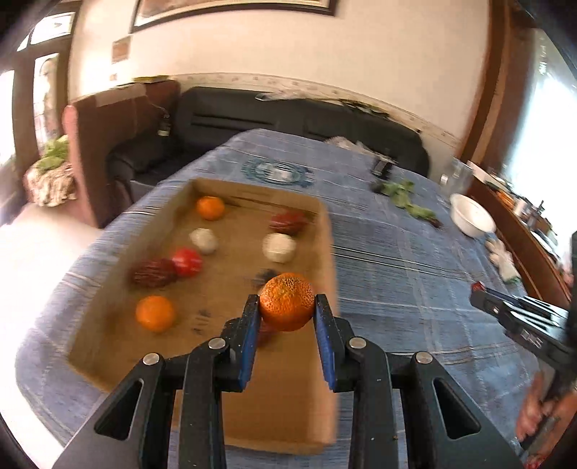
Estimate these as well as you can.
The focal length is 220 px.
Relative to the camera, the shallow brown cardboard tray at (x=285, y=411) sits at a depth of 14 centimeters.
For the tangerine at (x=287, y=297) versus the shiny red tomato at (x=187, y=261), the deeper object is the shiny red tomato.
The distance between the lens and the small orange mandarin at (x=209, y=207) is 28 centimeters.
